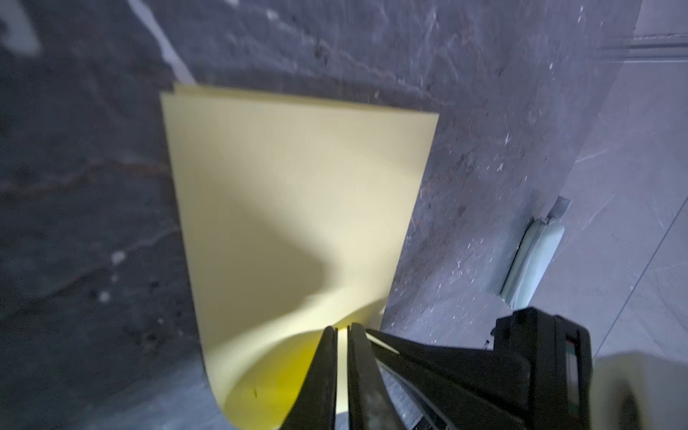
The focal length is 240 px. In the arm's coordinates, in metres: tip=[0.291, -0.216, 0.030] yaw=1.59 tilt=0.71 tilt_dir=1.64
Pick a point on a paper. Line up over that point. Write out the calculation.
Paper: at (297, 173)
Going straight down, the gripper lands at: (314, 313)
Error right in the picture ≈ -0.005 m
Error up in the picture ≈ 0.062 m
Picture right, in the arm's axes = (cos(yaw), sin(yaw)) = (cos(1.59), sin(1.59)) = (-0.019, 1.000)
Picture up, in the arm's axes = (-sin(yaw), cos(yaw)) = (-1.000, -0.019)
Move = error right × picture right + error up × picture up = -0.005 × (-0.019, 1.000) + 0.062 × (-1.000, -0.019) = (-0.062, -0.006) m
New position = tip + move = (0.291, -0.216) + (-0.062, -0.006) = (0.229, -0.222) m
Length of the move = √((-0.062)² + (-0.006)²) = 0.062 m
Lined up already (within 0.02 m)? 0.062 ≥ 0.02, so no
